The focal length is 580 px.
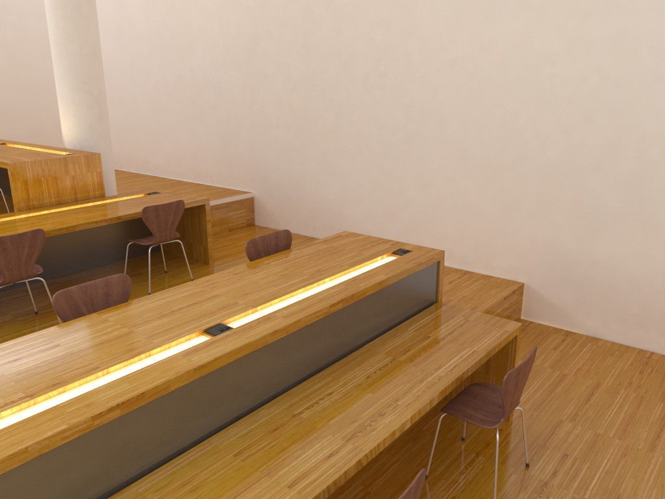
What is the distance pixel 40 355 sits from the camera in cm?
217

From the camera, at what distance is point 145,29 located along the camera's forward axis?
23.1 feet

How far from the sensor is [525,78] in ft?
14.2

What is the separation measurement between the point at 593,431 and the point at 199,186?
5020mm

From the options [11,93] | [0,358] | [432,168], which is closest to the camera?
[0,358]

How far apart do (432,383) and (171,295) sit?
1289 mm

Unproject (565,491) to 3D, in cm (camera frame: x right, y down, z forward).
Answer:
(112, 117, 278)

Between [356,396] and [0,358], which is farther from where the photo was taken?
[356,396]

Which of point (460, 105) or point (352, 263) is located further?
point (460, 105)

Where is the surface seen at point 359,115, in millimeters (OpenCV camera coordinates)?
(250, -1245, 5347)

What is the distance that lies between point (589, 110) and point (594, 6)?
2.26 ft

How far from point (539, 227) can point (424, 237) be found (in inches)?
41.4

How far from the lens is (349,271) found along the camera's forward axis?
3144mm

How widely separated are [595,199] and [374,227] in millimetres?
2020

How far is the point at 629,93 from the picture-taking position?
391 cm

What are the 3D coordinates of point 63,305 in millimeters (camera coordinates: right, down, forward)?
(-1207, 249, 2582)

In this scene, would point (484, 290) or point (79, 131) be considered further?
point (79, 131)

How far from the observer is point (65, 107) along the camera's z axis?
17.3 ft

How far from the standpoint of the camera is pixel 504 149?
14.9 feet

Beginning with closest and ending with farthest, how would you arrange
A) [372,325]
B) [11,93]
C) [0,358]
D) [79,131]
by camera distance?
1. [0,358]
2. [372,325]
3. [79,131]
4. [11,93]

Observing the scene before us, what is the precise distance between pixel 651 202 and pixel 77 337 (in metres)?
3.70

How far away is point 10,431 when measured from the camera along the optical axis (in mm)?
1704

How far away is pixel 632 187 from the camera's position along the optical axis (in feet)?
13.2
